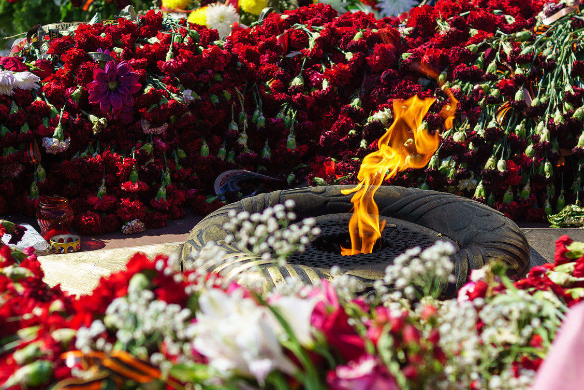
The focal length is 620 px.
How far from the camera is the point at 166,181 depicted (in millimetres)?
3028

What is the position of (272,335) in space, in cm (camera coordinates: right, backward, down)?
(-2, -64, 14)

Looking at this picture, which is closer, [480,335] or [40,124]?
[480,335]

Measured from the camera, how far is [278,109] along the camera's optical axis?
332 cm

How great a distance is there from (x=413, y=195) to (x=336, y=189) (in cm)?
30

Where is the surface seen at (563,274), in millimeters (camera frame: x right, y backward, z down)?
(502, -1206, 145)

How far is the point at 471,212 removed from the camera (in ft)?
7.57

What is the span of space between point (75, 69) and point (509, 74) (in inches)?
83.3

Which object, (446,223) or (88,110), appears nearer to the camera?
(446,223)

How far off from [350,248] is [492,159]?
1.07 metres

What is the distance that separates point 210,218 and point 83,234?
951 mm

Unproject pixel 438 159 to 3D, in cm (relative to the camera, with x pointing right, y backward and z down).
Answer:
(72, -314, -18)

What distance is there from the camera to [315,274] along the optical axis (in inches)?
72.6

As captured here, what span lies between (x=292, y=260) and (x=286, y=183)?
44.4 inches

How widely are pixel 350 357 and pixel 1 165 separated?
258 centimetres

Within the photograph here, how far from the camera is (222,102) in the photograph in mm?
3184

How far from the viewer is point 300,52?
3340mm

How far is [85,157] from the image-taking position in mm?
2889

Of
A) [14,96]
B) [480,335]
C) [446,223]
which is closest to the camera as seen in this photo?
[480,335]

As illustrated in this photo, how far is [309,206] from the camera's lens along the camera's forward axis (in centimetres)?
251

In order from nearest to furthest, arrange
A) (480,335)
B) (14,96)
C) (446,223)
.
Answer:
(480,335) < (446,223) < (14,96)

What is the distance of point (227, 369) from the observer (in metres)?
0.66
